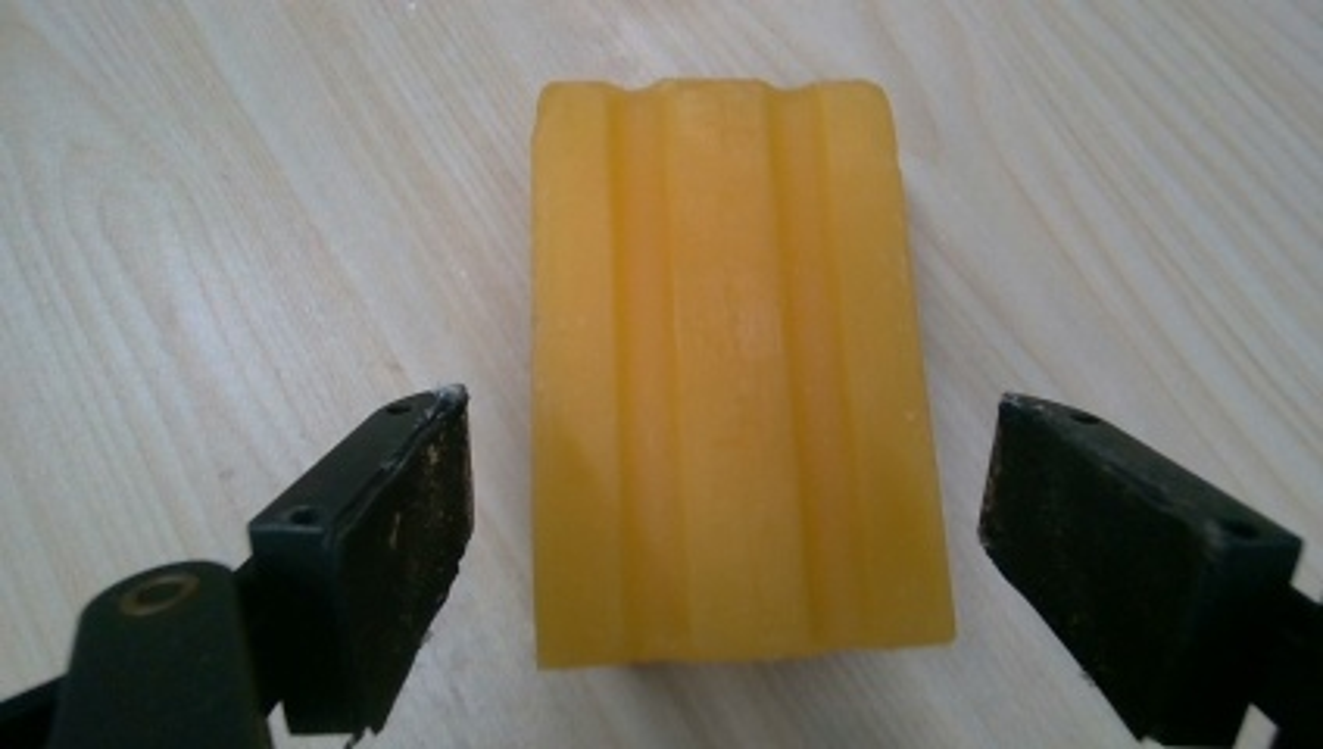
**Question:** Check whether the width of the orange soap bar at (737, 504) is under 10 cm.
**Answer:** Yes

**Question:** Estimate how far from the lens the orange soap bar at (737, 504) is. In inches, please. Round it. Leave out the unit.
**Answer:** 5

